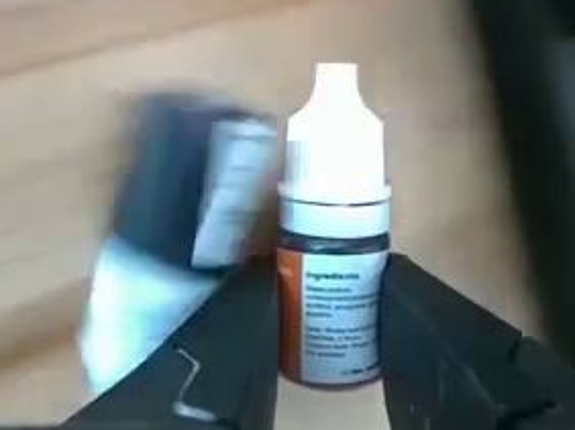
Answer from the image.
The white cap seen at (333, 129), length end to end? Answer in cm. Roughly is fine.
Roughly 2 cm at its longest.
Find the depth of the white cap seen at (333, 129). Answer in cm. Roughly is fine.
Roughly 10 cm from the viewpoint.
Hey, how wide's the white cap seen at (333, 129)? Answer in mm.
roughly 14 mm
